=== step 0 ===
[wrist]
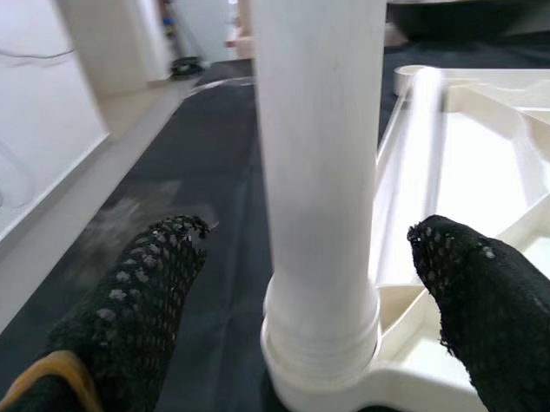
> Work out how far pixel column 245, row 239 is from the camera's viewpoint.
Approx. 0.262 m
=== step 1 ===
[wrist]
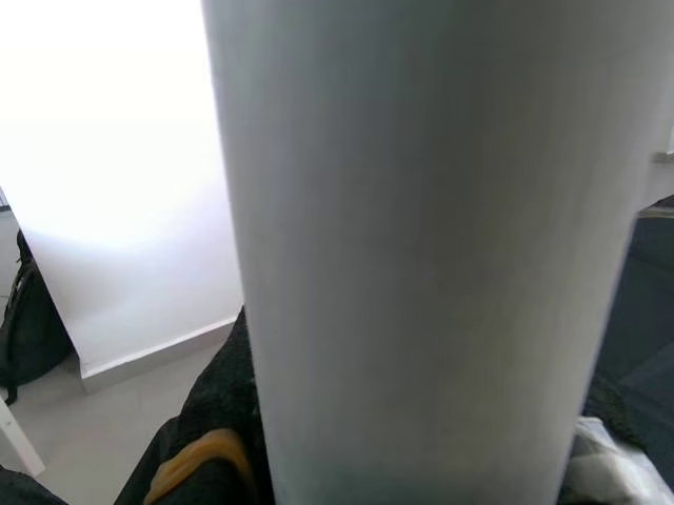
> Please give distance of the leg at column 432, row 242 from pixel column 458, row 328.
Approx. 0.012 m
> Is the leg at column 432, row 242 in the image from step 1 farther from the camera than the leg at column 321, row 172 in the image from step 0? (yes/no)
No
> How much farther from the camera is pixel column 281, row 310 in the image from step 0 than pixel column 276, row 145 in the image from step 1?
0.084 m
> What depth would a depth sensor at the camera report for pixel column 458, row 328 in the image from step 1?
Approx. 0.053 m
